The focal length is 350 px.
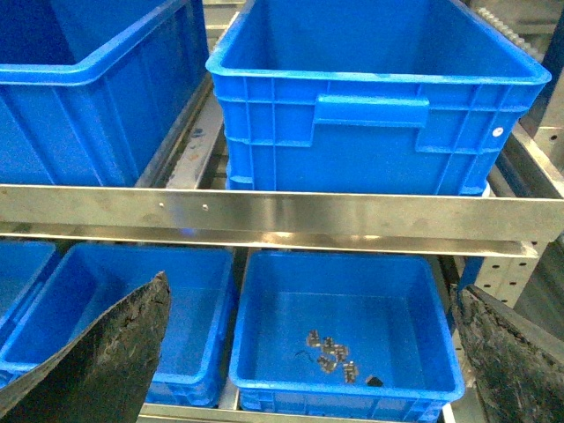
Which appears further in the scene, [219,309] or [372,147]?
[219,309]

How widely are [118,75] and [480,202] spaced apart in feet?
1.406

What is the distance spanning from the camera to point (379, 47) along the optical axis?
2.320 feet

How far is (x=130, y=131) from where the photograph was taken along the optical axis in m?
0.449

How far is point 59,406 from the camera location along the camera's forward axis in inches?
2.37

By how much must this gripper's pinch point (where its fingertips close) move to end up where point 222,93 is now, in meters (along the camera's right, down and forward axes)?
(-0.069, -0.146, 0.256)

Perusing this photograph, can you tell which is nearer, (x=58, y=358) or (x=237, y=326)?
(x=58, y=358)

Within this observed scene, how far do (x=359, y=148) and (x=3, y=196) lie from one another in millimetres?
404

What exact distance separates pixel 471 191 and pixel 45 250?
933 millimetres

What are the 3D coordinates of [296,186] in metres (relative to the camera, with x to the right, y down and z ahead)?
(0.017, -0.035, 0.429)

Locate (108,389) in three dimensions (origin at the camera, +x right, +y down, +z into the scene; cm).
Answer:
(-3.6, 3.7, 7.3)

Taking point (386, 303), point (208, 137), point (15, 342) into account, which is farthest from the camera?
point (386, 303)

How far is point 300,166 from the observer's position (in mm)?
410

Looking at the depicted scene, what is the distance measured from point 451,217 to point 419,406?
457 mm

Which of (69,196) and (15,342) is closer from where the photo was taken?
(69,196)

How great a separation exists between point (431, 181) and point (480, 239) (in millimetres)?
85

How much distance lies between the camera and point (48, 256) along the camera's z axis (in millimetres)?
848

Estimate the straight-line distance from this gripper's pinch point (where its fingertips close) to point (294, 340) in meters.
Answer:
0.787

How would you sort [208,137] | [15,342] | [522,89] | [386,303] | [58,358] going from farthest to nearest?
[386,303] > [15,342] > [208,137] > [522,89] > [58,358]

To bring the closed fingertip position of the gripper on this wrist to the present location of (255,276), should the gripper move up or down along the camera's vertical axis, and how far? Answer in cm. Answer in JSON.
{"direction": "down", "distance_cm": 12.4}

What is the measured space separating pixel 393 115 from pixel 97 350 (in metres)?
0.338

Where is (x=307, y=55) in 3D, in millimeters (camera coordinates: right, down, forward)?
(52, -335, 735)

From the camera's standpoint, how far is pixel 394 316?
0.864 meters

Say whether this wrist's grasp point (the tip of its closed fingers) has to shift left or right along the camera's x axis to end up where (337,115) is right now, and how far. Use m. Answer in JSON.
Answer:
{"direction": "right", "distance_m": 0.047}

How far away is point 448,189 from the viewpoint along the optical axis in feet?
1.387

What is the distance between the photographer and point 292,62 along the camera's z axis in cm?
74.6

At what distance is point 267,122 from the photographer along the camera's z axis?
1.233ft
